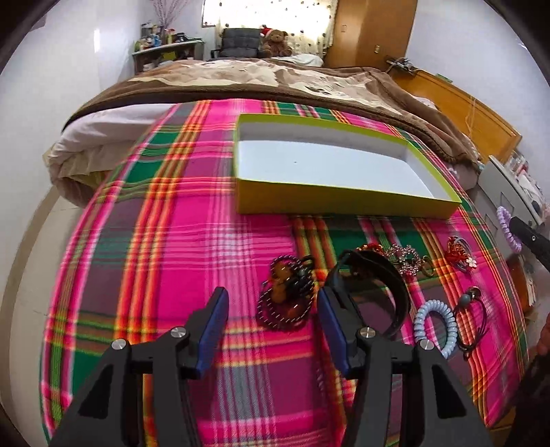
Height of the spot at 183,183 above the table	0.0 centimetres
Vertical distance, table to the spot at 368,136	2.2 centimetres
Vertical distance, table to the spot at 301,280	1.9 centimetres
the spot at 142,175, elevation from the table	0.0 centimetres
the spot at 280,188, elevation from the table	2.9 centimetres
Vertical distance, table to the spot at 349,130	2.5 centimetres
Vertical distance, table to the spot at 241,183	3.1 centimetres
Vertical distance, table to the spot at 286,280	1.9 centimetres
